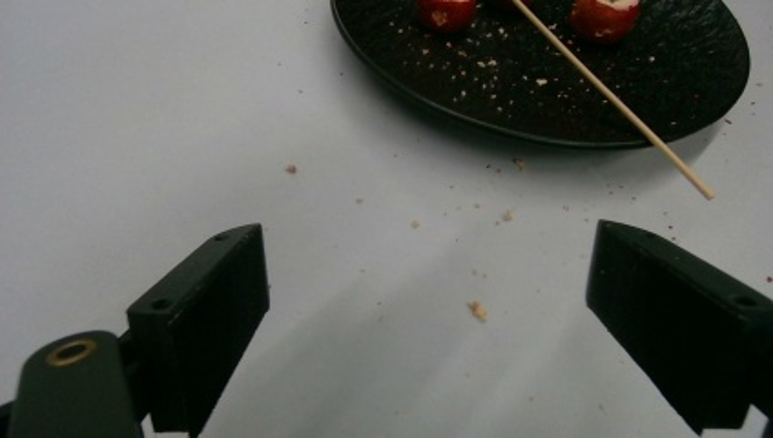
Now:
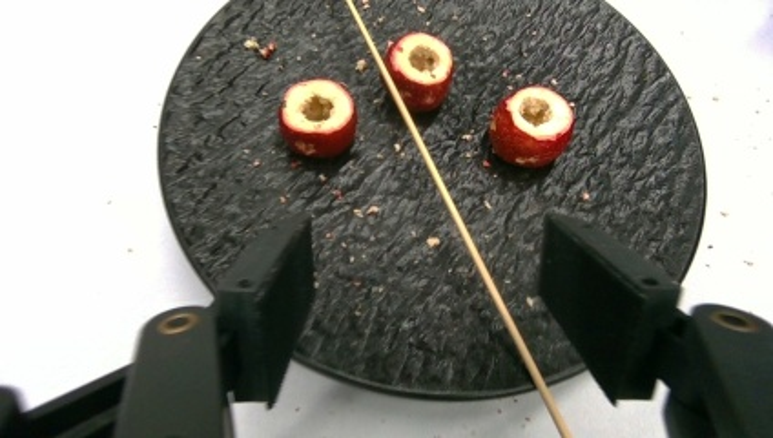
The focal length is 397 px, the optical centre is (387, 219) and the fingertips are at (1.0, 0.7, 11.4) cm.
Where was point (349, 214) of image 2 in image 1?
[470, 65]
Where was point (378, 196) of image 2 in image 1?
[491, 56]
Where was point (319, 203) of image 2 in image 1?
[448, 58]
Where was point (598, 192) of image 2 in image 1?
[658, 60]
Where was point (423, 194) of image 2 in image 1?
[526, 57]
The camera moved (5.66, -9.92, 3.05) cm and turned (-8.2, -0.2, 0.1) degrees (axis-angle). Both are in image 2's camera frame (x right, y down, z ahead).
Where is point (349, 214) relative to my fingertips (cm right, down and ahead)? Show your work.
In image 1: (470, 65)
Lens distortion: small
Corrected for the turn = (470, 65) rotated by (8.2, 0.2, -0.1) degrees = (477, -5)
Parallax in y = -5 - 214 = -219 px
Pixels from centre = -5 - 219 = -224 px
Depth = (focal length × move down - pixels from centre × move ahead) / parallax = (397 × (-9.92) - (-224) × 3.05) / (-219) = (-3938.24 - (-683.2)) / (-219) = -3255.04 / (-219) = 14.9 cm
Right of the camera = (x - centre x) × depth / focal length = (349 - 387) × 14.9 / 397 = -1.4 cm
Down from the camera = (y - centre y) × depth / focal length = (214 - 219) × 14.9 / 397 = -0.2 cm
Offset = (right, down, depth) - fingertips = (-1.4, -0.2, 14.9) - (1.0, 0.7, 11.4) = (-2.4, -0.9, 3.5) cm
Between the fingers? no
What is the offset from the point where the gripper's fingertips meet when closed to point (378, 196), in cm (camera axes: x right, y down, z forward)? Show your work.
In image 1: (491, 56)
Lens distortion: small
Corrected for the turn = (491, 56) rotated by (8.2, 0.2, -0.1) degrees = (500, -15)
Parallax in y = -15 - 196 = -211 px
Pixels from centre = -15 - 219 = -234 px
Depth = (focal length × move down - pixels from centre × move ahead) / parallax = (397 × (-9.92) - (-234) × 3.05) / (-211) = (-3938.24 - (-713.7)) / (-211) = -3224.54 / (-211) = 15.3 cm
Right of the camera = (x - centre x) × depth / focal length = (378 - 387) × 15.3 / 397 = -0.3 cm
Down from the camera = (y - centre y) × depth / focal length = (196 - 219) × 15.3 / 397 = -0.9 cm
Offset = (right, down, depth) - fingertips = (-0.3, -0.9, 15.3) - (1.0, 0.7, 11.4) = (-1.3, -1.6, 3.9) cm
Between the fingers? no
